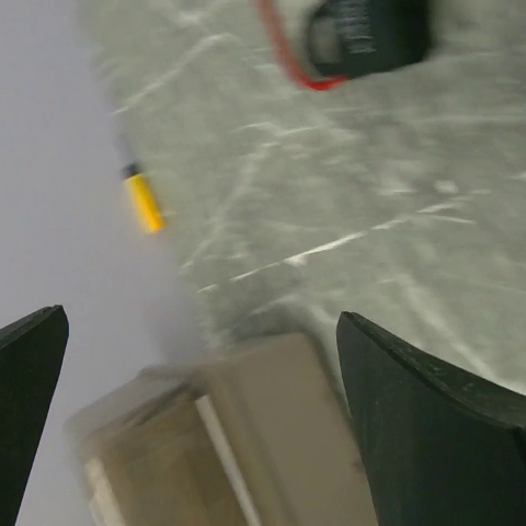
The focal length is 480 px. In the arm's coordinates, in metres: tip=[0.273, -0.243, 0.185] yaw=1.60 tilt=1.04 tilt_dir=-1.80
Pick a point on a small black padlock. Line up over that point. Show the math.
Small black padlock: pixel (367, 35)
Where the gripper would land: (524, 187)
Error right in the picture ≈ -0.087 m
Error up in the picture ≈ 0.052 m
Picture right, in the arm's axes = (cos(yaw), sin(yaw)) = (cos(1.60), sin(1.60)) = (-0.029, 1.000)
Picture up, in the arm's axes = (-sin(yaw), cos(yaw)) = (-1.000, -0.029)
Move = error right · picture right + error up · picture up = -0.087 · (-0.029, 1.000) + 0.052 · (-1.000, -0.029) = (-0.049, -0.089) m
New position = tip + move = (0.273, -0.243) + (-0.049, -0.089) = (0.224, -0.332) m
Length of the move = √((-0.049)² + (-0.089)²) = 0.102 m
Already lined up (within 0.02 m)? 0.102 ≥ 0.02, so no
